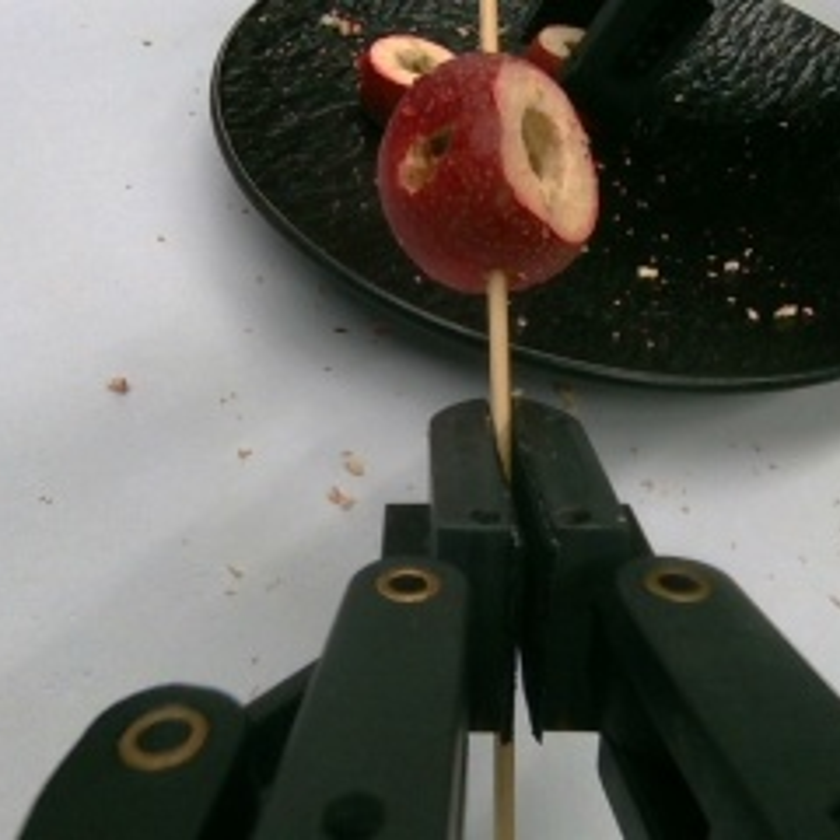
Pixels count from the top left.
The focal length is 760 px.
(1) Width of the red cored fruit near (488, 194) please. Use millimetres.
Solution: 25
